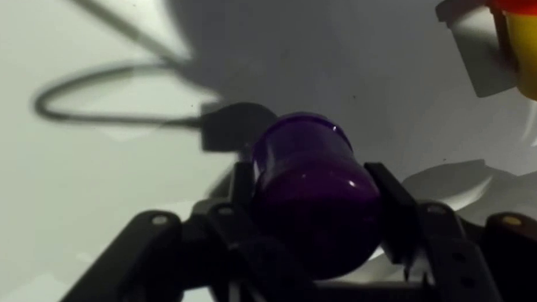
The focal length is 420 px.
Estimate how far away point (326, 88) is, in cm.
22.4
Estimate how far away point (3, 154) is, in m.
0.237
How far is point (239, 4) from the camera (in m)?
0.207
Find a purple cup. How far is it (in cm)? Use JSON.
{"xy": [311, 180], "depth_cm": 13.5}
